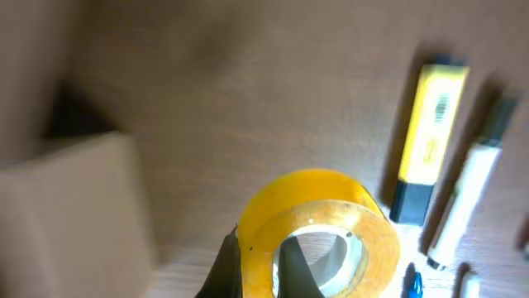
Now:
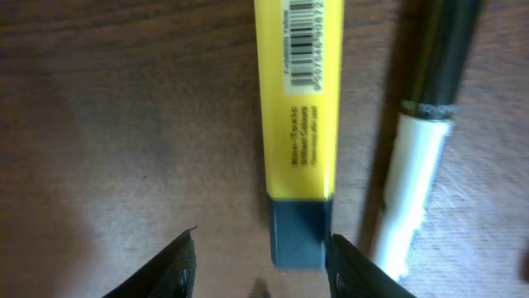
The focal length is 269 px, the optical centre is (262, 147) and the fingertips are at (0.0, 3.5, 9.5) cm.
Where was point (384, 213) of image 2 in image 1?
[455, 199]
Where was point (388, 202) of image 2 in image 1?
[459, 192]
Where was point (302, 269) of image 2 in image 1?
[411, 224]
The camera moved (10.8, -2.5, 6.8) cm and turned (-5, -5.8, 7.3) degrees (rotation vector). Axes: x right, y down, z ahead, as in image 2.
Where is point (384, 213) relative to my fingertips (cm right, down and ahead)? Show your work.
Match in image 1: (455, 199)
Lens distortion: small
With the camera's turn undone = (455, 199) rotated by (5, 5.8, -7.3) degrees = (502, 150)
Shift in x = 502 − 384 = 118 px
Pixels from centre = 502 − 262 = 240 px
Depth = (focal length × move right − pixels from centre × move ahead) ÷ shift = (269 × 10.8 − 240 × 6.8) ÷ 118 = (2905.2 − 1632) ÷ 118 = 1273.2 ÷ 118 = 10.8 cm
Right of the camera = (x − centre x) × depth ÷ focal length = (384 − 262) × 10.8 ÷ 269 = 4.9 cm
Down from the camera = (y − centre y) × depth ÷ focal length = (213 − 147) × 10.8 ÷ 269 = 2.6 cm
From the fingertips = (right, down, depth) − fingertips = (4.9, 2.6, 10.8) − (0.0, 3.5, 9.5) = (4.9, -0.9, 1.3) cm
Between the fingers? no
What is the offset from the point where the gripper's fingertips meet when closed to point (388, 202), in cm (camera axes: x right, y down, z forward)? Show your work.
Match in image 1: (459, 192)
Lens distortion: small
With the camera's turn undone = (459, 192) rotated by (5, 5.8, -7.3) degrees = (506, 142)
Shift in x = 506 − 388 = 118 px
Pixels from centre = 506 − 262 = 244 px
Depth = (focal length × move right − pixels from centre × move ahead) ÷ shift = (269 × 10.8 − 244 × 6.8) ÷ 118 = (2905.2 − 1659.2) ÷ 118 = 1246 ÷ 118 = 10.6 cm
Right of the camera = (x − centre x) × depth ÷ focal length = (388 − 262) × 10.6 ÷ 269 = 5.0 cm
Down from the camera = (y − centre y) × depth ÷ focal length = (202 − 147) × 10.6 ÷ 269 = 2.2 cm
From the fingertips = (right, down, depth) − fingertips = (5.0, 2.2, 10.6) − (0.0, 3.5, 9.5) = (5.0, -1.3, 1.1) cm
Between the fingers? no
